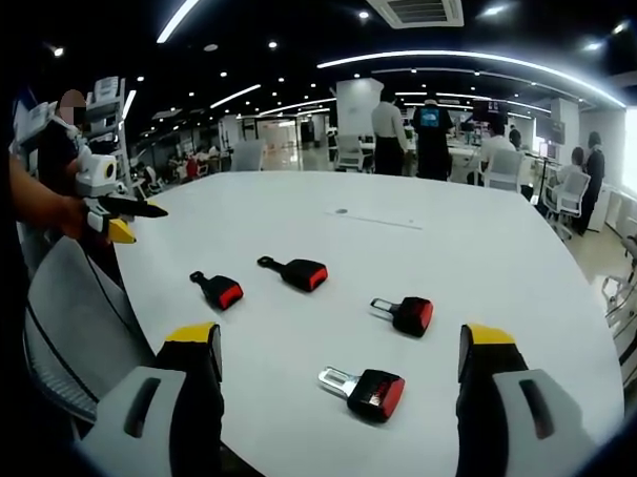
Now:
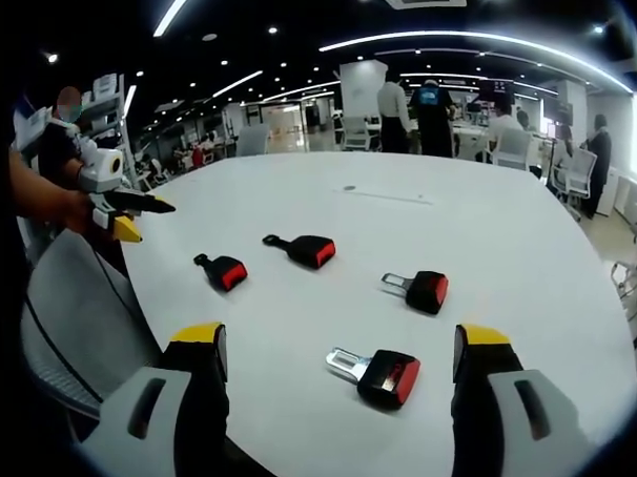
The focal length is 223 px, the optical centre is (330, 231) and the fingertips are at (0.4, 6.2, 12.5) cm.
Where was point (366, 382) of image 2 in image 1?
[355, 398]
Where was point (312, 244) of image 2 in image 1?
[306, 268]
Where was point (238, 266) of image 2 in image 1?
[234, 286]
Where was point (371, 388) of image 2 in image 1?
[360, 403]
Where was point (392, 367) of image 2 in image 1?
[379, 384]
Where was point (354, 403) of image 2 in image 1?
[344, 417]
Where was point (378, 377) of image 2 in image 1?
[366, 394]
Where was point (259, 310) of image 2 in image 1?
[254, 330]
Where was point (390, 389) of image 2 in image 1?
[377, 404]
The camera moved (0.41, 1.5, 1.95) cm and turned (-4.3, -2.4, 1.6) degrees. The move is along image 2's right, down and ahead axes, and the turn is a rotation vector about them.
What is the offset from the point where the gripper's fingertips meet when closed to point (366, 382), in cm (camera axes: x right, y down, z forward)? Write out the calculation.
Same point in image 1: (355, 398)
Lens distortion: too large to triangulate
Depth by eye ~ 15.9 cm
Right of the camera ~ 3.1 cm
Down from the camera ~ 13.1 cm
From the fingertips = (right, down, depth) - fingertips = (3.1, 13.1, 15.9) - (0.4, 6.2, 12.5) = (2.7, 6.9, 3.4) cm
Between the fingers? no
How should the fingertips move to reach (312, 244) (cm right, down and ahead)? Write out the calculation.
Same point in image 1: (306, 268)
Lens distortion: small
Corrected for the turn = (306, 268) rotated by (4.3, 2.4, -1.6) degrees = (316, 251)
Shift in y = 251 - 244 = 7 px, too small to triangulate
Depth by eye ~ 36.6 cm
Right of the camera = (x - centre x) * depth / focal length = (312 - 330) * 36.6 / 223 = -3.0 cm
Down from the camera = (y - centre y) * depth / focal length = (244 - 231) * 36.6 / 223 = 2.1 cm
From the fingertips = (right, down, depth) - fingertips = (-3.0, 2.1, 36.6) - (0.4, 6.2, 12.5) = (-3.4, -4.1, 24.1) cm
Between the fingers? no
